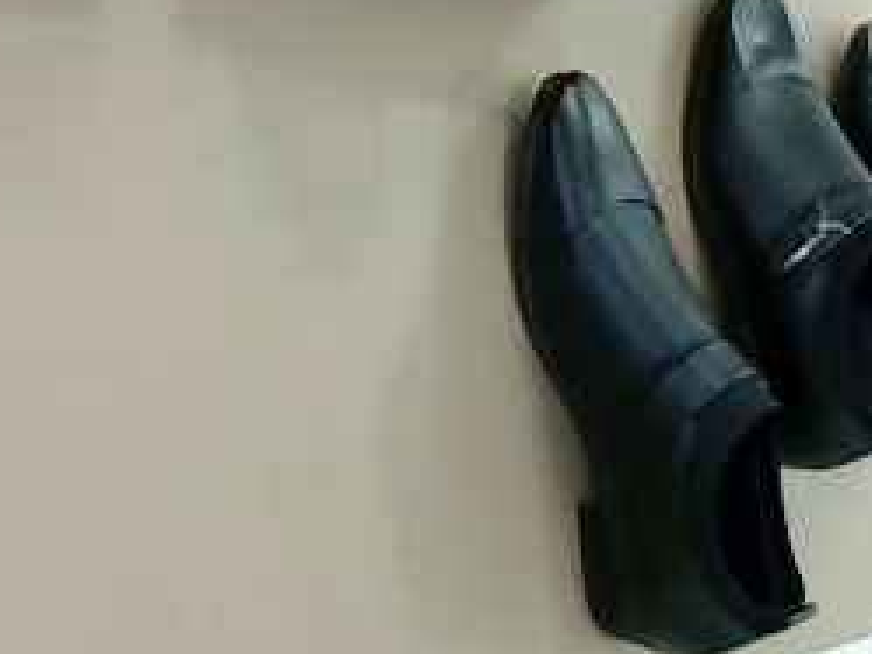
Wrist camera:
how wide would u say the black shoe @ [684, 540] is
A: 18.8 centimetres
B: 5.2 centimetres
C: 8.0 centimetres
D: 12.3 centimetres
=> C
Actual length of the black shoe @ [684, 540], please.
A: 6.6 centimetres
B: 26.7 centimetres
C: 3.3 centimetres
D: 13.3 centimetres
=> B
